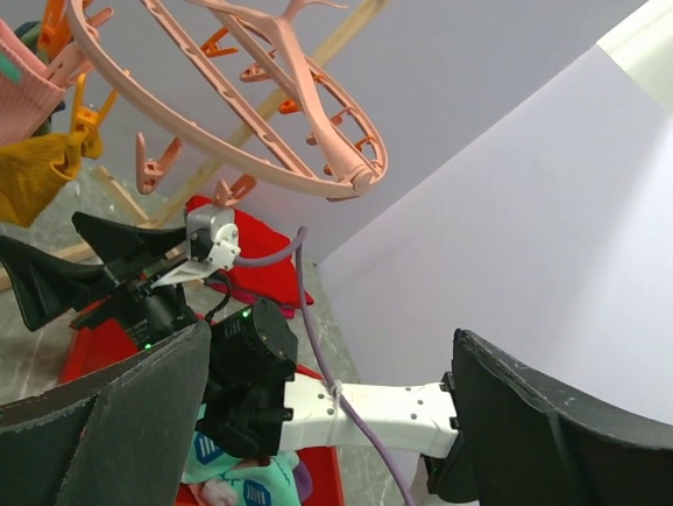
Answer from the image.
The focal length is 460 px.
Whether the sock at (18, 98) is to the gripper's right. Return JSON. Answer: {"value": false}
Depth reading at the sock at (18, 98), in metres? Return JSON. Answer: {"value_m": 0.381}
